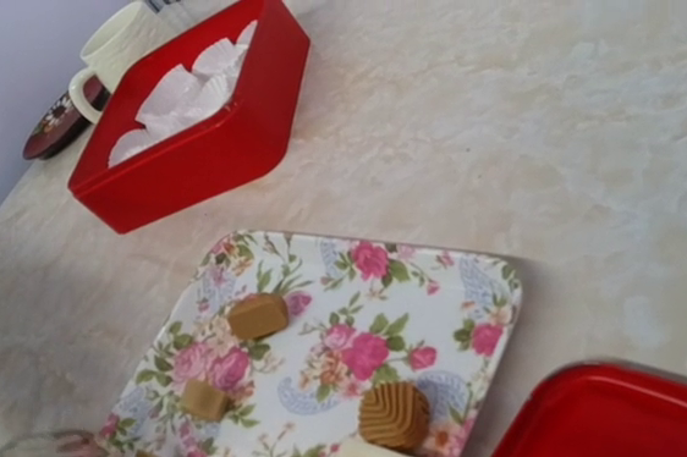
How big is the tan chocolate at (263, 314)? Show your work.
True size ≈ 3.3 cm
Edges: (230, 325), (286, 307)
Size in the image = √((286 - 230)² + (325 - 307)²) = 59 px
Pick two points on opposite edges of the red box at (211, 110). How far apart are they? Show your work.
True size ≈ 22.5 cm
Edges: (75, 194), (307, 52)
Size in the image = √((307 - 75)² + (194 - 52)²) = 272 px
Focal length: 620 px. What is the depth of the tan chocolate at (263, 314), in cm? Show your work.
Distance = focal length × true size / size in the image = 620 × 3.3 / 59 = 34.7 cm
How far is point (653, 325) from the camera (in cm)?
22.4
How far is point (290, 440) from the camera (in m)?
0.289
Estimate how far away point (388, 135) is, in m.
0.388
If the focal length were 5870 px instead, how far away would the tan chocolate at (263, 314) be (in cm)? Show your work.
Distance = focal length × true size / size in the image = 5870 × 3.3 / 59 = 328.3 cm
